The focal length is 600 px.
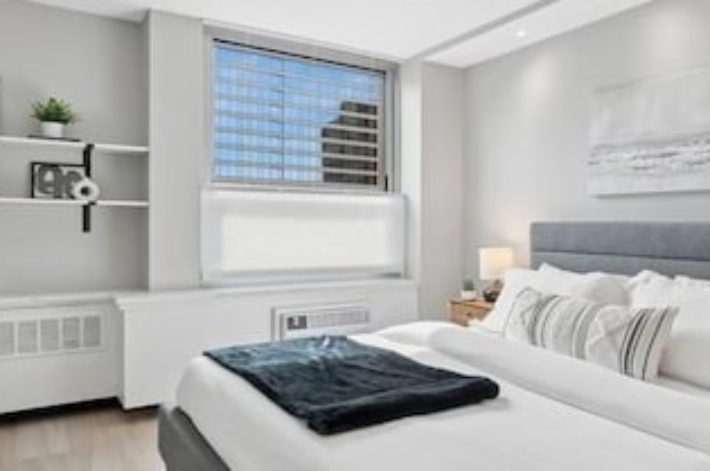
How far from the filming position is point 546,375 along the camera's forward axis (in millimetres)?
2098

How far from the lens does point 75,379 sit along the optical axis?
4044 mm

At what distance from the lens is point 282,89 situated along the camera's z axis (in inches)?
185

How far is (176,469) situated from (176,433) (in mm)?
135

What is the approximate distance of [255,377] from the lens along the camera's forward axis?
2.29 meters

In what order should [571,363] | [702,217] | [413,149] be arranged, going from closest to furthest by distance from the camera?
[571,363]
[702,217]
[413,149]

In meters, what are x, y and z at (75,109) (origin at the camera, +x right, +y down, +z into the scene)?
(-1.75, -0.82, 4.21)

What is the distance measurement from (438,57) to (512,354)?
2978 millimetres

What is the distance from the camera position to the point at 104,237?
4321 mm

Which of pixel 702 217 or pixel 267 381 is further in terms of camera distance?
pixel 702 217

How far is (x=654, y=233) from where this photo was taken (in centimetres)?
301

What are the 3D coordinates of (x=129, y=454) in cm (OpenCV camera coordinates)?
(-114, 115, 340)

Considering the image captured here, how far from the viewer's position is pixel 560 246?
145 inches

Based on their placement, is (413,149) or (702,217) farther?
(413,149)

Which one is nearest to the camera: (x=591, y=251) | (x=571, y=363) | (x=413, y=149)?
(x=571, y=363)

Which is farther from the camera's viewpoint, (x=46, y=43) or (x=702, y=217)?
(x=46, y=43)

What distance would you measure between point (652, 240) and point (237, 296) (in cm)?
268

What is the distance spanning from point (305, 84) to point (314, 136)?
41cm

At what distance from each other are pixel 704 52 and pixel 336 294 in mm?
2902

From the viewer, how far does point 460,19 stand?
12.5ft

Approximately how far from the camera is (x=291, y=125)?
475cm

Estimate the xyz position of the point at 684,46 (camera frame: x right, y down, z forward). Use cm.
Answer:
(181, -104, 299)

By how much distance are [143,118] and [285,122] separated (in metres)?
0.98
